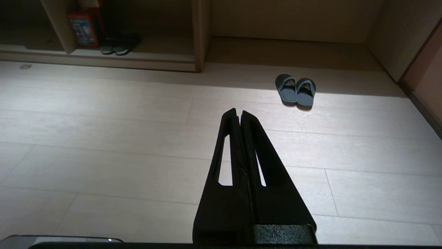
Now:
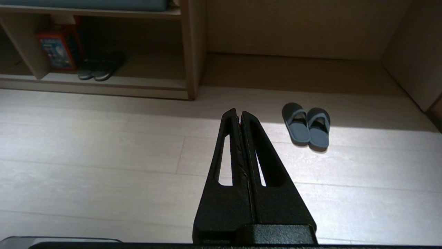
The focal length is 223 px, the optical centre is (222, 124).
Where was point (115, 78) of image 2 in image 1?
[133, 53]
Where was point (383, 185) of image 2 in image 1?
[355, 134]
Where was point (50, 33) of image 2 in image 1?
[79, 13]
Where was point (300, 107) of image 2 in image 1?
[290, 76]
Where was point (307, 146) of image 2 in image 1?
[295, 106]
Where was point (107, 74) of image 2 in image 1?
[126, 49]
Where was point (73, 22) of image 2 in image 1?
[97, 5]
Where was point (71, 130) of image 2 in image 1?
[98, 93]
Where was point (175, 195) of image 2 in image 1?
[186, 138]
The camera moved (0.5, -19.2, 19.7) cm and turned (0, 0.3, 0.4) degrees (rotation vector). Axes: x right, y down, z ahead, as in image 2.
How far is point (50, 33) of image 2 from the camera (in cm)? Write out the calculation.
Same point in image 1: (79, 13)
Lens distortion: small
With the camera's turn undone = (79, 13) rotated by (0, -0.3, -0.4) degrees = (77, 14)
Disparity in x = 77 - 50 = 27 px
Pixels from centre = 77 - 222 = -145 px
Depth = (focal length * move right - pixels from centre * move ahead) / disparity = (223 * 0.5 - (-145) * 19.7) / 27 = (111.5 - (-2856.5)) / 27 = 2968 / 27 = 109.9 cm
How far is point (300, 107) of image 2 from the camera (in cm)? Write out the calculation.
Same point in image 1: (290, 76)
Lens distortion: small
With the camera's turn undone = (290, 76) rotated by (0, -0.3, -0.4) degrees = (288, 76)
Disparity in y = 76 - 107 = -31 px
Pixels from centre = 76 - 124 = -48 px
Depth = (focal length * move down - pixels from centre * move ahead) / disparity = (223 * (-19.2) - (-48) * 19.7) / (-31) = (-4281.6 - (-945.6)) / (-31) = -3336 / (-31) = 107.6 cm
